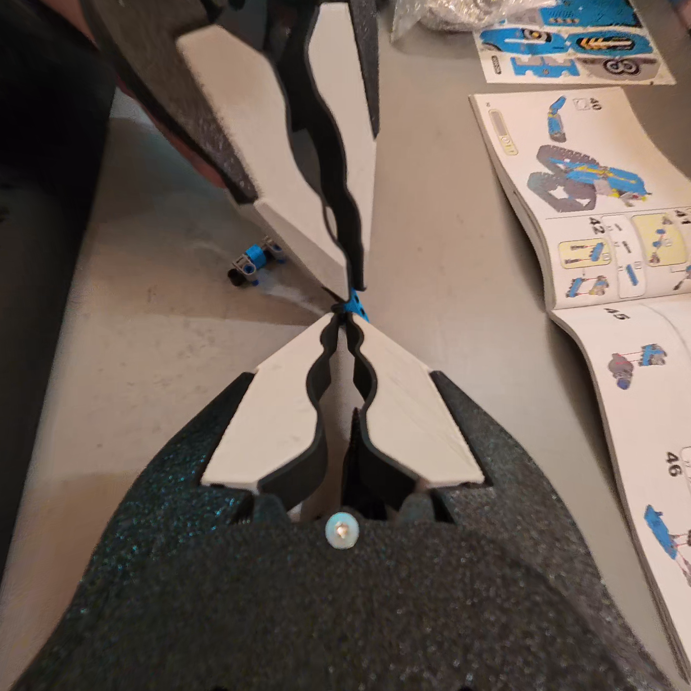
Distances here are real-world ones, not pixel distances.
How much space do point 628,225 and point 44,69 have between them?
0.375 metres

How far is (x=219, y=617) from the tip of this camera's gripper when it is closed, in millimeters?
124

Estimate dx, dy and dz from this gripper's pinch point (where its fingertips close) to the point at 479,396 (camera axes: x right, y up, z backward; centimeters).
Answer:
(7.7, -4.4, -1.2)

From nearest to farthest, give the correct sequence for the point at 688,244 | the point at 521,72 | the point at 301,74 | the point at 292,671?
the point at 292,671 → the point at 301,74 → the point at 688,244 → the point at 521,72

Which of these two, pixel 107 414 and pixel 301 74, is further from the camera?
pixel 107 414

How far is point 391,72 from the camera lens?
0.762 feet

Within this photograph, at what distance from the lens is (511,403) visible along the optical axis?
16.4cm

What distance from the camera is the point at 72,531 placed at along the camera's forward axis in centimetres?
13.4

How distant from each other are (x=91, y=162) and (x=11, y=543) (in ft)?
0.699

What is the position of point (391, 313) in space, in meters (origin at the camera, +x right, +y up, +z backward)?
(0.028, 0.019, -0.175)

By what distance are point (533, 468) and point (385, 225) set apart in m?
0.167

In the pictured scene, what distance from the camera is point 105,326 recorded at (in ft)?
0.531

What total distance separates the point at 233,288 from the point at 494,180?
0.198 meters

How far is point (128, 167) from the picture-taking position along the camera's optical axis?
19.1 centimetres

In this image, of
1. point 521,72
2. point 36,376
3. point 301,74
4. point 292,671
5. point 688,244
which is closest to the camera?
point 292,671

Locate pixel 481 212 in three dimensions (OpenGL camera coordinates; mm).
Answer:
(94, 92, -200)

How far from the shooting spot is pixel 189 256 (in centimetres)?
17.7

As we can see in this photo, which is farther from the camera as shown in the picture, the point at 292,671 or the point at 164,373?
the point at 164,373

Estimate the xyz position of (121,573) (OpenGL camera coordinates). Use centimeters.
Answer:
(-3.8, -3.9, -5.0)

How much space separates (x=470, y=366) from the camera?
0.169 m

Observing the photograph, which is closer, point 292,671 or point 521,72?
point 292,671

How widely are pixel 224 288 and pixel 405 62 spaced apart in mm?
240

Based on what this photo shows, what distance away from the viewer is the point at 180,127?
0.266 ft

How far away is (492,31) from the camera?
0.253 meters

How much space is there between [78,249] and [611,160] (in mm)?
363

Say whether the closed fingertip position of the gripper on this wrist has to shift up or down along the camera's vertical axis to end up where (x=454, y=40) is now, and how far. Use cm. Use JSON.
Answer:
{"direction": "up", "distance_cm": 24.6}

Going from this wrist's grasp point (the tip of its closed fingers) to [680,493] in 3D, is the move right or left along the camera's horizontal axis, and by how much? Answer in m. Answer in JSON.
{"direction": "right", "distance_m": 0.175}
